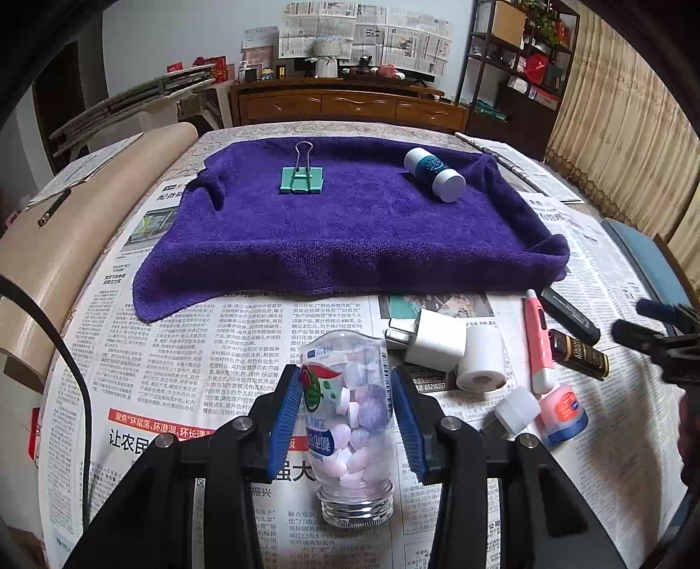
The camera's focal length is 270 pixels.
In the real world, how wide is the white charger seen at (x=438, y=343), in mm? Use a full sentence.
Side to side, the width of the white charger seen at (x=438, y=343) is about 31 millimetres.
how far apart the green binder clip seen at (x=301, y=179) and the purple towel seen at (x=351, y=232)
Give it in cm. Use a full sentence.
The green binder clip seen at (x=301, y=179) and the purple towel seen at (x=351, y=232) sit about 8.7 centimetres from each other.
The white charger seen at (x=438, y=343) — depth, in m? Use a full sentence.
Relative to the camera, the white charger seen at (x=438, y=343) sits at a depth of 0.133 metres.
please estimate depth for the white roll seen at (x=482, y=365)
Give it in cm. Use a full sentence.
The white roll seen at (x=482, y=365) is at a depth of 12.7 centimetres.
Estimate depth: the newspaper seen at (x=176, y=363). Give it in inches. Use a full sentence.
The camera sees the newspaper seen at (x=176, y=363) at a depth of 5.6 inches.
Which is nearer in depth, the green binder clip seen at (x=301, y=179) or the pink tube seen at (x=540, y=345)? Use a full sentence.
Between the green binder clip seen at (x=301, y=179) and the pink tube seen at (x=540, y=345), the lens is nearest to the pink tube.
